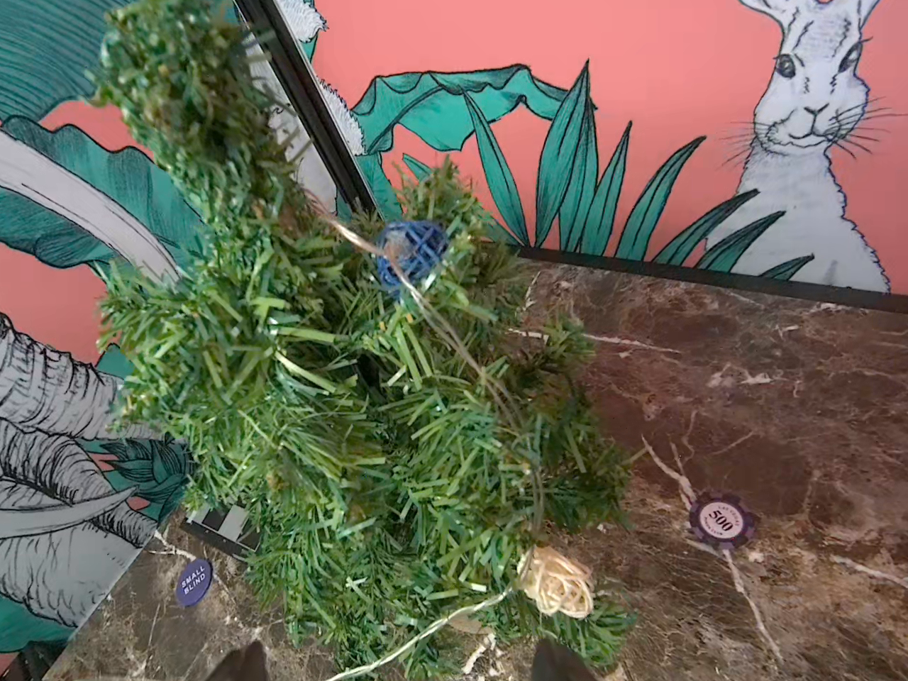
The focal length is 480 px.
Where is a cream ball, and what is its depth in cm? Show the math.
Location: (555, 579)
Endpoints: (541, 612), (571, 559)
Size in the image = sqrt((571 - 541)^2 + (612 - 559)^2) = 61 px
True size: about 2.3 cm
Distance from the camera = focal length * true size / size in the image = 480 * 2.3 / 61 = 18.1 cm
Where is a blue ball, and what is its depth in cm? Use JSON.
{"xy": [411, 251], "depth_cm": 17.4}
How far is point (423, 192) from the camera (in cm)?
20.9
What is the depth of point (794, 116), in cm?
36.2
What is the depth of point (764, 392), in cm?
38.9
